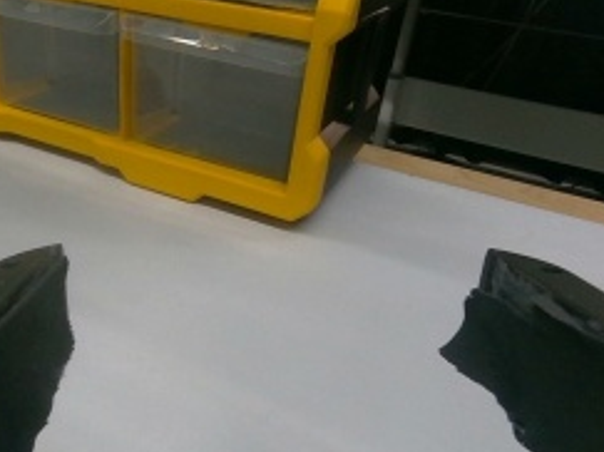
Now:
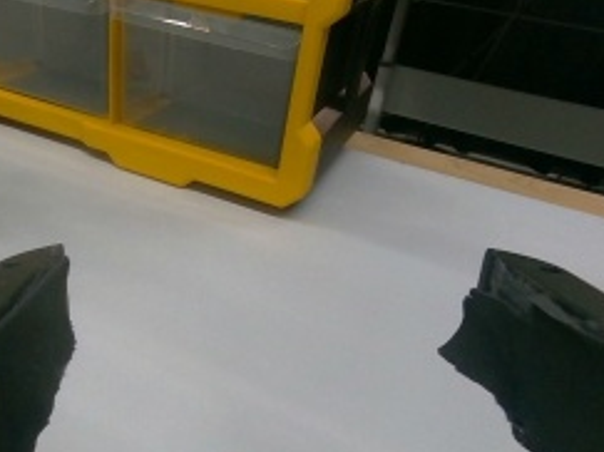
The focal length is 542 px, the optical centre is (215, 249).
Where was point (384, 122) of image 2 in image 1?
[393, 134]
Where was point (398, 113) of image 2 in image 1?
[408, 124]
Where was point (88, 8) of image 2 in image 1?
[99, 29]
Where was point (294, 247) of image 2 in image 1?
[303, 260]
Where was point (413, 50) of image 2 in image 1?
[422, 62]
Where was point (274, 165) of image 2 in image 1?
[283, 179]
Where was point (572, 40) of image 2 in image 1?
[583, 50]
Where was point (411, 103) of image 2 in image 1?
[421, 114]
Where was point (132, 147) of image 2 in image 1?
[143, 163]
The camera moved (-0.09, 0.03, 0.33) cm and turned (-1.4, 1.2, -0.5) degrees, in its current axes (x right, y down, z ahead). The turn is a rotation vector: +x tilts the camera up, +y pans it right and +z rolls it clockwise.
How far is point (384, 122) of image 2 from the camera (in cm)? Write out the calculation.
In image 1: (393, 134)
Lens distortion: small
Without the rotation = (393, 134) rotated by (1.4, -1.2, 0.5) degrees = (382, 122)
Disparity in x = 382 − 384 = -2 px, too small to triangulate
Estimated depth ≈ 172.8 cm
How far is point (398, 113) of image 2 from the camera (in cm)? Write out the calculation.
In image 1: (408, 124)
Lens distortion: small
Without the rotation = (408, 124) rotated by (1.4, -1.2, 0.5) degrees = (398, 113)
Disparity in x = 398 − 398 = 0 px, too small to triangulate
Estimated depth ≈ 169.1 cm
